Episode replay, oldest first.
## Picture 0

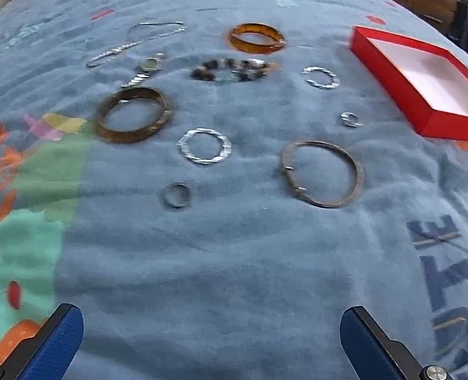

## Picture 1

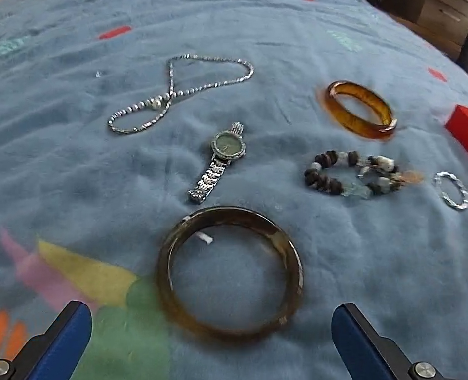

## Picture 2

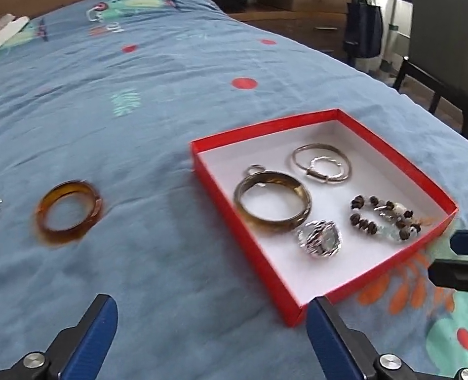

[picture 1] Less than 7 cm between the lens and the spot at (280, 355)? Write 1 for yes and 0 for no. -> 0
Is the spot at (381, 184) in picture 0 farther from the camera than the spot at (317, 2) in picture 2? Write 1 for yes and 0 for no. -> 0
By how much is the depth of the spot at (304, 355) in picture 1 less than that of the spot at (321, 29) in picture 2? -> 147.9 cm.
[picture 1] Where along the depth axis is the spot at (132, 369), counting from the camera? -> 11.4 cm.
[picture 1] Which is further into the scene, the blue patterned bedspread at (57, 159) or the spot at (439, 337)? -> The blue patterned bedspread at (57, 159).
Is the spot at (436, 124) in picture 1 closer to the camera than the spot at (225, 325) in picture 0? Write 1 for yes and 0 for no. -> 0
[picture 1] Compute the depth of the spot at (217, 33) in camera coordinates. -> 35.6 cm.
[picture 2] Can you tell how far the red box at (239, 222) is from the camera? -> 23.6 cm.
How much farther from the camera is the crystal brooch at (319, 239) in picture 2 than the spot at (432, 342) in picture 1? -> 11.5 cm.
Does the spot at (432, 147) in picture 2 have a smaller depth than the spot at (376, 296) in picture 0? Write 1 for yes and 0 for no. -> 0
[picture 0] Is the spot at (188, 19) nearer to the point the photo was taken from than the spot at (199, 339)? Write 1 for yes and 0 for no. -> 0
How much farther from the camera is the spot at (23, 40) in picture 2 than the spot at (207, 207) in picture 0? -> 70.5 cm.
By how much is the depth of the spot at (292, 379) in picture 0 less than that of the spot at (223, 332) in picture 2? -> 4.4 cm.
